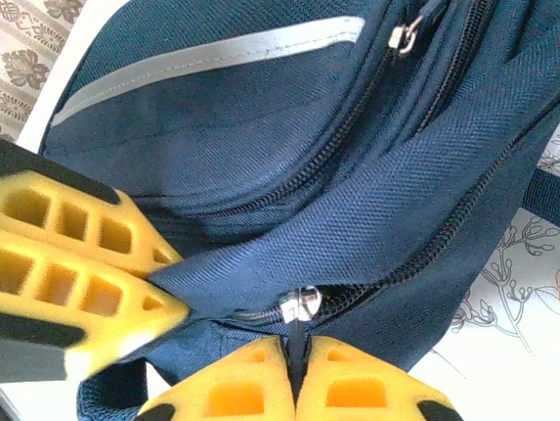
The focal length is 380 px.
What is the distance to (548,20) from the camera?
0.101 metres

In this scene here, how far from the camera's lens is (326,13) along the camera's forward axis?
11.3 cm

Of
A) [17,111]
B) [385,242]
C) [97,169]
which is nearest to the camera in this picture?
[385,242]

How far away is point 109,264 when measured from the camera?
0.110 m

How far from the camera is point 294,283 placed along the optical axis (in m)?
0.090

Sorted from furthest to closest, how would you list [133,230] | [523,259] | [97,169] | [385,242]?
1. [523,259]
2. [97,169]
3. [133,230]
4. [385,242]

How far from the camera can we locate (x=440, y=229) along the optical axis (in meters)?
0.103

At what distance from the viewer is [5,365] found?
0.096 meters

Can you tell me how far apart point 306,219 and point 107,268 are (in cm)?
6.0

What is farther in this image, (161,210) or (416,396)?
(161,210)

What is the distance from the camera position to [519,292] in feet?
0.621

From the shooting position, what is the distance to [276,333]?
10.9cm

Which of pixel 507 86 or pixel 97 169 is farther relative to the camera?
pixel 97 169

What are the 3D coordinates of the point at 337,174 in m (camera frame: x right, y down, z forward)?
(0.016, -0.010, 0.105)

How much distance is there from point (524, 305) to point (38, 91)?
0.800 metres

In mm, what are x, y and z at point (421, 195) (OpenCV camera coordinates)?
(33, -4, 89)

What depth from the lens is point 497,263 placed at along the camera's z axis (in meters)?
0.199

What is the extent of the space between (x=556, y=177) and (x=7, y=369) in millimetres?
239

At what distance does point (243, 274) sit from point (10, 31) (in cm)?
78.1

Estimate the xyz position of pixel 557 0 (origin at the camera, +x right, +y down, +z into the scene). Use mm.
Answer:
(77, -58, 103)

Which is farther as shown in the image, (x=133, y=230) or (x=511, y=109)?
(x=133, y=230)

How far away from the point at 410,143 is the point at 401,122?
0.046 feet

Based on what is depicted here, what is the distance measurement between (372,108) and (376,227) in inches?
1.44
